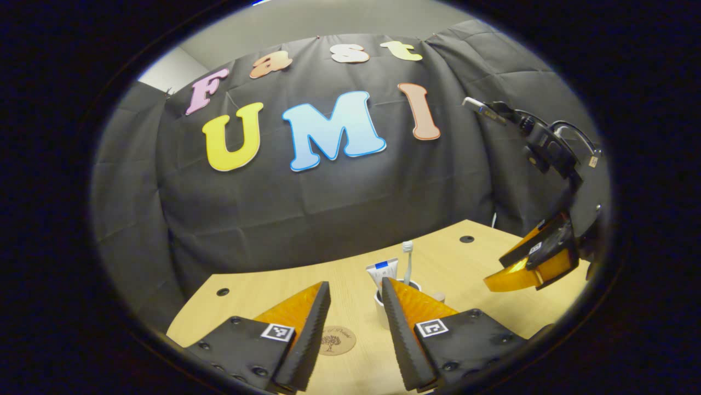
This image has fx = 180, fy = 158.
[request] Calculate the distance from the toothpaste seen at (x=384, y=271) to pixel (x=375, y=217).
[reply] They're about 47.1 centimeters apart.
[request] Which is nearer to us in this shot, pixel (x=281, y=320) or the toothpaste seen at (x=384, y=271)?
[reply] It's pixel (x=281, y=320).
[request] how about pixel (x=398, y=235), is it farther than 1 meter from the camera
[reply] No.
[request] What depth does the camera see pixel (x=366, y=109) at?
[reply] 69.1 centimeters or so.
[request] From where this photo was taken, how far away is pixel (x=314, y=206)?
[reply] I'd say 69.1 centimeters.
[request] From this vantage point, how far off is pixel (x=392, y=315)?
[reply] Close to 8.2 centimeters.
